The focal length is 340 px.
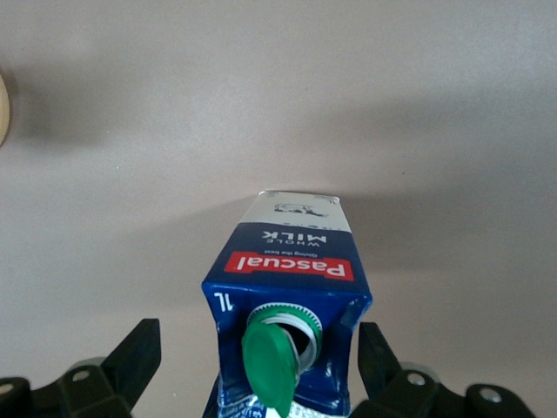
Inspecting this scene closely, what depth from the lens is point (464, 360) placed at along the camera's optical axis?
0.35 meters

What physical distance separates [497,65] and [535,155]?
86 mm

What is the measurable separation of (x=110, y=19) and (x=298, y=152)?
19.9 cm

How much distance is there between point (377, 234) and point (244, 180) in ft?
0.45

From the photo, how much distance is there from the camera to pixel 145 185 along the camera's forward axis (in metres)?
0.33

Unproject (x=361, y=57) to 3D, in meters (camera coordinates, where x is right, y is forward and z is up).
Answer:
(0.068, 0.283, 0.131)

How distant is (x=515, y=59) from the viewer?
276 mm

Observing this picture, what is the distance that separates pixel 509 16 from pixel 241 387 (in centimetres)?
33.0

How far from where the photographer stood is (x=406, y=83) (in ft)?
0.94

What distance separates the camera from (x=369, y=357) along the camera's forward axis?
13.1 cm

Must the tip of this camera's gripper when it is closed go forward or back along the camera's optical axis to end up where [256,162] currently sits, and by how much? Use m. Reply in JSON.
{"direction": "forward", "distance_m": 0.149}

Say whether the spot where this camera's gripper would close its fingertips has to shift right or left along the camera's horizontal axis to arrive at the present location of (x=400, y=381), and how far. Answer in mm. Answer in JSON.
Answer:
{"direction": "right", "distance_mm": 47}

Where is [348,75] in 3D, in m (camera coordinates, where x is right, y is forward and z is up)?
(0.058, 0.288, 0.118)

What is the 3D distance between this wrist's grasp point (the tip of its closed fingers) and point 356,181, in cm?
19.0

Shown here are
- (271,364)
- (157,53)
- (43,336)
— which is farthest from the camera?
(43,336)

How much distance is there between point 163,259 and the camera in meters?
0.35

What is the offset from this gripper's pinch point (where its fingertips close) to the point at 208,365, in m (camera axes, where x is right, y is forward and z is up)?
(-0.072, 0.213, -0.109)

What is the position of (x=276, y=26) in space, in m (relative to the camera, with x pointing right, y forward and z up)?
(-0.004, 0.281, 0.156)

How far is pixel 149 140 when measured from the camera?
315 mm

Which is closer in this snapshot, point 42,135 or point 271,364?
point 271,364

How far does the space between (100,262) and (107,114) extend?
0.15 meters

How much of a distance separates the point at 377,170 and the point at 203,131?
0.16 meters

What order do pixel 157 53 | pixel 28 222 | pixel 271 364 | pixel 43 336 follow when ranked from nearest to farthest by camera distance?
pixel 271 364 → pixel 157 53 → pixel 28 222 → pixel 43 336

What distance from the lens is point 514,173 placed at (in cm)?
30.0

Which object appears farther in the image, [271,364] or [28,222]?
[28,222]

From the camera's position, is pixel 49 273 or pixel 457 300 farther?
pixel 49 273

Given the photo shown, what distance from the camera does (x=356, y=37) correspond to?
0.917 ft
